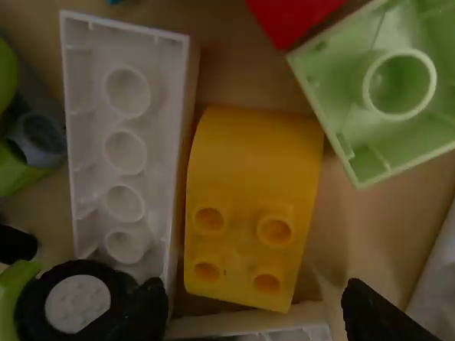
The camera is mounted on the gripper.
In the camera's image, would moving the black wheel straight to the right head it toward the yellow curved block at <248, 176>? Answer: Yes
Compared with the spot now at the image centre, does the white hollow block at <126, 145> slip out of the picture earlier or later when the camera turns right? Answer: Earlier
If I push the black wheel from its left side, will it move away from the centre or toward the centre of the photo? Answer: Toward the centre
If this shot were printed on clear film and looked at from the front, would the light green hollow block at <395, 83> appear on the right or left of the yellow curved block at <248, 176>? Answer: Right
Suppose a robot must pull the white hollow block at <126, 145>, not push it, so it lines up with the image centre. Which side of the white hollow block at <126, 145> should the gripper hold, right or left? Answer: Right
